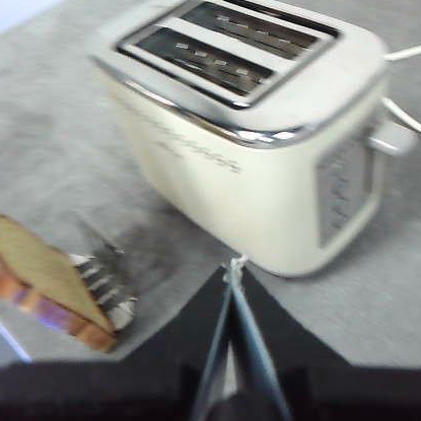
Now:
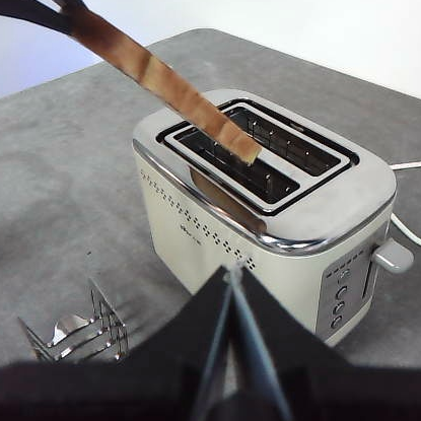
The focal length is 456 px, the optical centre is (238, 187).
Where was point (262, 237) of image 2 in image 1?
[241, 134]
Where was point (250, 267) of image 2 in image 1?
[234, 171]
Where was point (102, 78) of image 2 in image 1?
[70, 13]
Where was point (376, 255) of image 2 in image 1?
[371, 138]
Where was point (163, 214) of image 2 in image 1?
[140, 133]
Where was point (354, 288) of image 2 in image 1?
[354, 181]
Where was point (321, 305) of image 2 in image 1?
[317, 203]
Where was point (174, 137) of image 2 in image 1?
[135, 45]
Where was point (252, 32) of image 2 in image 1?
out of view
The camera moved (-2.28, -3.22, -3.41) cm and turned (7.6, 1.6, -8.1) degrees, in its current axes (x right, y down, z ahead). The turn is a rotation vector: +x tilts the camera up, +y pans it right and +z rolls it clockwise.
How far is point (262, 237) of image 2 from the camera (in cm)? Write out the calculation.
In image 1: (241, 134)
Lens distortion: small
Corrected for the turn = (241, 134) rotated by (-7.6, -1.6, 8.1) degrees = (231, 195)
Disparity in y = 195 − 237 = -42 px
Pixels from centre = 195 − 187 = 8 px
Depth = (focal length × move down − pixels from centre × move ahead) ÷ disparity = (456 × (-3.22) − 8 × (-3.41)) ÷ (-42) = (-1468.32 − (-27.28)) ÷ (-42) = -1441.04 ÷ (-42) = 34.3 cm
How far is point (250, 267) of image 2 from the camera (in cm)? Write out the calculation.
In image 1: (234, 171)
Lens distortion: small
Corrected for the turn = (234, 171) rotated by (-7.6, -1.6, 8.1) degrees = (219, 230)
Disparity in y = 230 − 267 = -37 px
Pixels from centre = 230 − 187 = 43 px
Depth = (focal length × move down − pixels from centre × move ahead) ÷ disparity = (456 × (-3.22) − 43 × (-3.41)) ÷ (-37) = (-1468.32 − (-146.63)) ÷ (-37) = -1321.69 ÷ (-37) = 35.7 cm
